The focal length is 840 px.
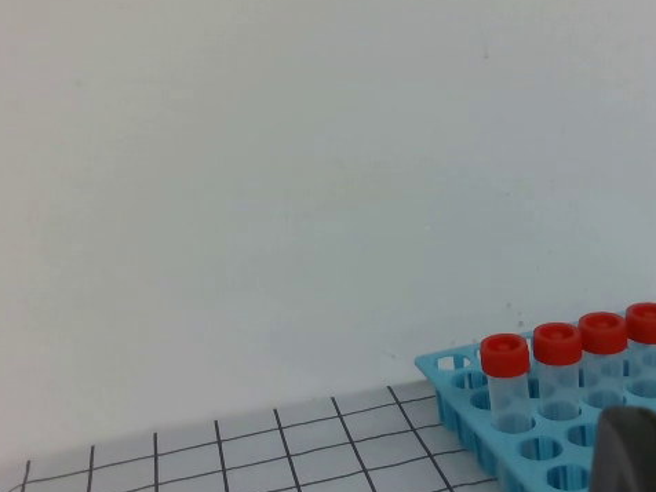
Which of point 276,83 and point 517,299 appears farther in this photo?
point 517,299

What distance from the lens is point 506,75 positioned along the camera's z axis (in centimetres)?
63.3

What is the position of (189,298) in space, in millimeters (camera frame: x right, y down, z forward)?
(-103, 39, 624)

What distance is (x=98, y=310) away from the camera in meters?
0.612

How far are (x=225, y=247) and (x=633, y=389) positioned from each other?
11.75 inches

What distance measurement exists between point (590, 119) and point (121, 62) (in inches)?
13.98

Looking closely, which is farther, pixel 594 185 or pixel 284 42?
pixel 594 185

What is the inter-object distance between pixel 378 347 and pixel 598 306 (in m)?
0.191

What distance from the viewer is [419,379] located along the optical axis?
683 mm

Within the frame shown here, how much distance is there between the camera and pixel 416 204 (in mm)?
643

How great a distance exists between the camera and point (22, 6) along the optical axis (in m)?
0.551

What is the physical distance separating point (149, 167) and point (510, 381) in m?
0.287

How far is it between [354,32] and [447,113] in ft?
0.305

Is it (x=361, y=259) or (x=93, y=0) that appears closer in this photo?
(x=93, y=0)

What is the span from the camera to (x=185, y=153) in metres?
0.597

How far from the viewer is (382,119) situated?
0.621m

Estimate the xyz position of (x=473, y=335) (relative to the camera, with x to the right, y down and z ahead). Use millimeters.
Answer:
(119, 73, 682)

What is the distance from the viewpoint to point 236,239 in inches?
24.40

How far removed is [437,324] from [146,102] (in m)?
0.283

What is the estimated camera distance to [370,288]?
65.2 centimetres

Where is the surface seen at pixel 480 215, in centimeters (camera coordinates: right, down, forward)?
(12.0, -2.4, 65.7)
